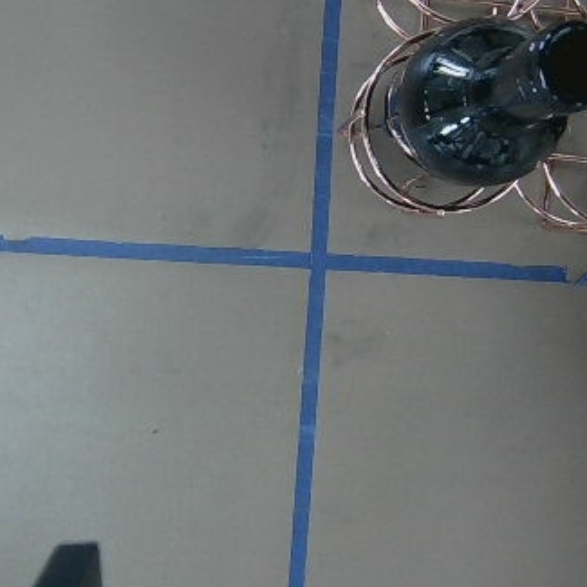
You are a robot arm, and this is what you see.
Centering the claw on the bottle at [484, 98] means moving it 0.062 metres to the right and 0.096 metres up.
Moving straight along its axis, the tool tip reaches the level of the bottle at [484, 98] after 0.169 metres.
